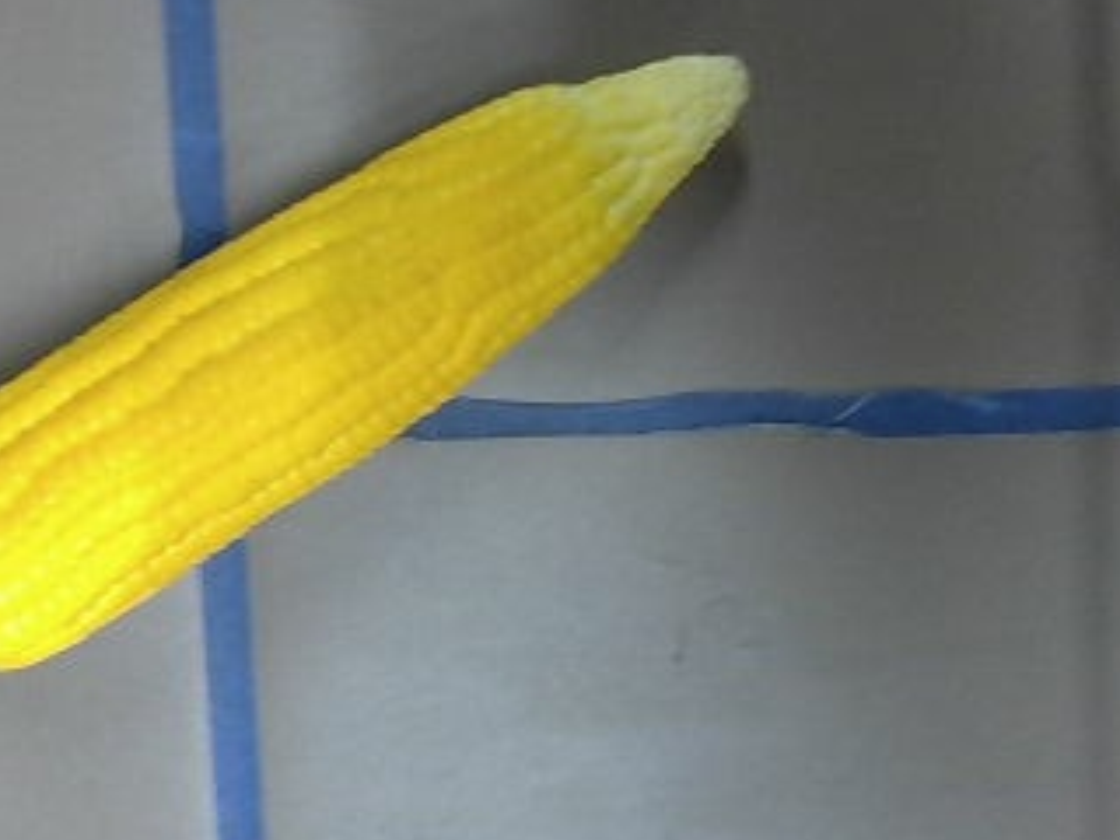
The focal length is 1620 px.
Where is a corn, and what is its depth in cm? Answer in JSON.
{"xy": [57, 502], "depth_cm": 28.5}
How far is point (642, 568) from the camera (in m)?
0.352
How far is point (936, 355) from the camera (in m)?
0.352
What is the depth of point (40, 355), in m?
0.332
